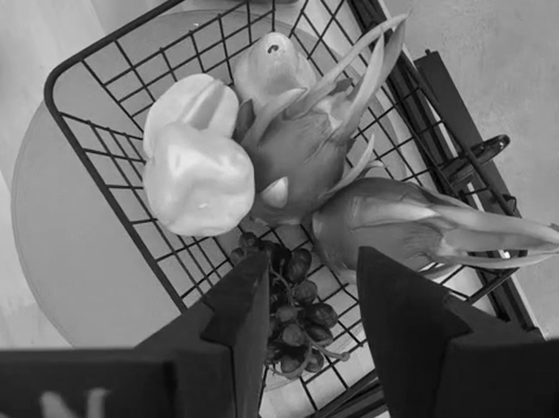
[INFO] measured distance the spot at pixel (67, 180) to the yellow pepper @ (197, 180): 175 millimeters
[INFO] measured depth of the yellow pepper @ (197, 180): 241 millimeters
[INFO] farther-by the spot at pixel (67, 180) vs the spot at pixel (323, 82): 83 millimeters
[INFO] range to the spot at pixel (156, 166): 247 millimeters
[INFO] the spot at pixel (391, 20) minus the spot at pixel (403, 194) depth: -47 millimeters
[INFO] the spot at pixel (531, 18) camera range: 1250 millimeters
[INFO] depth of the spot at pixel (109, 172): 346 millimeters
